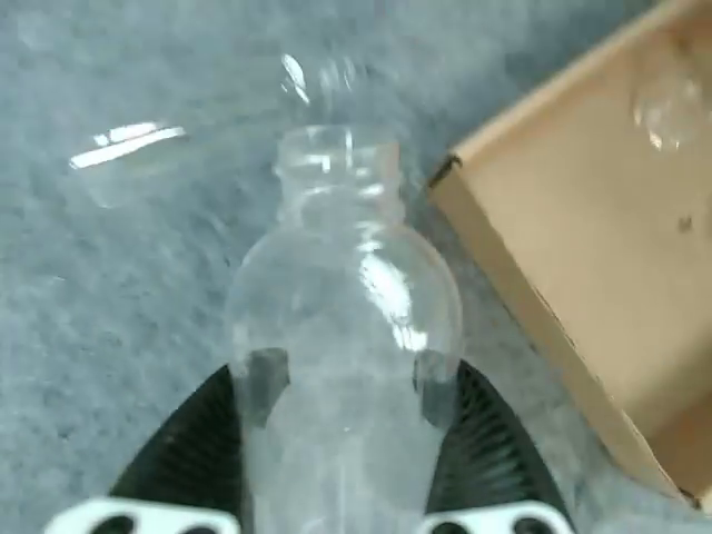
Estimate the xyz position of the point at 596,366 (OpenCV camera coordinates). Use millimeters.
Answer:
(98, 42, 216)

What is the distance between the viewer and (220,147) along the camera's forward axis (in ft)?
0.679

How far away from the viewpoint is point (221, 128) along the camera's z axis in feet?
0.682

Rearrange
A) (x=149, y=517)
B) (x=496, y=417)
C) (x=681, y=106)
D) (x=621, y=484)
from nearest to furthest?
(x=149, y=517)
(x=496, y=417)
(x=621, y=484)
(x=681, y=106)

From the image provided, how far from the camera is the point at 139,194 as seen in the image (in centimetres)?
20.1

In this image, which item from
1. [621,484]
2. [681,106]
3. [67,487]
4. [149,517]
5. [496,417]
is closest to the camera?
[149,517]

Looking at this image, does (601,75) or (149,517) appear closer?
(149,517)

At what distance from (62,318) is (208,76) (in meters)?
0.112

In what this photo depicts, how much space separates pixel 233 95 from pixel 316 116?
0.035 m

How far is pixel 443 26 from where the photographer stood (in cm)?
22.6

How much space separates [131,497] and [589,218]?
20.8cm

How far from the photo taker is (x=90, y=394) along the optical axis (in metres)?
0.189

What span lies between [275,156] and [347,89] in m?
0.043

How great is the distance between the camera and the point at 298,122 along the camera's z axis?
21.2 centimetres

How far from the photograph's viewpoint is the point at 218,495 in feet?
0.275

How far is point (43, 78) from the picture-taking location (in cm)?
20.1

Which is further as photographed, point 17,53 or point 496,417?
point 17,53

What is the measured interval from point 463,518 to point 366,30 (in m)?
0.202

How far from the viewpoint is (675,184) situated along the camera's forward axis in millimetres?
231

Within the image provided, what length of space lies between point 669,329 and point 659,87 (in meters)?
0.112

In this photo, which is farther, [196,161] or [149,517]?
[196,161]

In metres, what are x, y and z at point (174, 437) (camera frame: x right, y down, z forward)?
(-0.034, 0.030, 0.089)

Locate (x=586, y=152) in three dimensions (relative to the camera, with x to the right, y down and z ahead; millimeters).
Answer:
(99, -52, 227)
